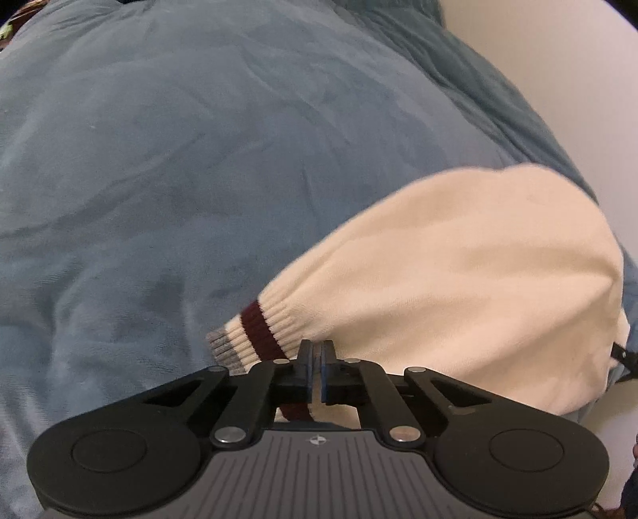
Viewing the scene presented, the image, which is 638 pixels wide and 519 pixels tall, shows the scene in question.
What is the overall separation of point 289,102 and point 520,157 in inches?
24.80

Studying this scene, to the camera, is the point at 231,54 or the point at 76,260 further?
the point at 231,54

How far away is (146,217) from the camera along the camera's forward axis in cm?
19.9

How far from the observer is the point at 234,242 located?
0.709 feet

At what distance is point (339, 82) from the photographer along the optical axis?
325mm

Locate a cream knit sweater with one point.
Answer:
(471,279)

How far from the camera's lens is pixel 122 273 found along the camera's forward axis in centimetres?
17.8

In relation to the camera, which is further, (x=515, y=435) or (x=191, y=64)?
(x=191, y=64)

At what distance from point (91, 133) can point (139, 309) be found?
191mm

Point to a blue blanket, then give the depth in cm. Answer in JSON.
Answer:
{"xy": [199, 159], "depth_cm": 23.2}

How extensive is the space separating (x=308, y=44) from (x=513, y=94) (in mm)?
754

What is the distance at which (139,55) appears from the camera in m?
0.265

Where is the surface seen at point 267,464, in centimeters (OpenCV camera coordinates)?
(-1.2, 3.9, 5.2)

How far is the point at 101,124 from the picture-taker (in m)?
0.208

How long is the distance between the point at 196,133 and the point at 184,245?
0.119 m

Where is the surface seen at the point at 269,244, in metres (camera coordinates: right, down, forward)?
(-0.042, -0.021, 0.225)

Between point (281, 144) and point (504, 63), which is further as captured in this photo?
point (504, 63)

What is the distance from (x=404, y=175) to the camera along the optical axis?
0.970 feet

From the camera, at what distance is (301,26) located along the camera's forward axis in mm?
376
